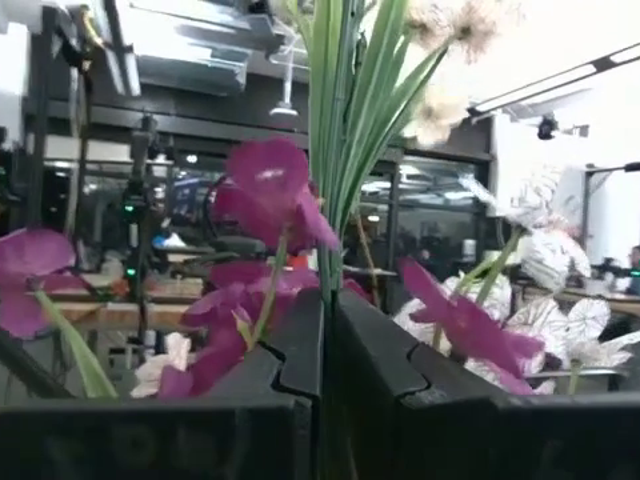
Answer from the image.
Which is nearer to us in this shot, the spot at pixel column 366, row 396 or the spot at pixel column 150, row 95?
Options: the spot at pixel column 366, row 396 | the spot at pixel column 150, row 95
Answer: the spot at pixel column 366, row 396
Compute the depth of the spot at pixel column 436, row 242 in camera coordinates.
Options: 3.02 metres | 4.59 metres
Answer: 4.59 metres
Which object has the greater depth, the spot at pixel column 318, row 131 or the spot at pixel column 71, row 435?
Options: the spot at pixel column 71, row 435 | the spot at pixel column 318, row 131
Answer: the spot at pixel column 318, row 131
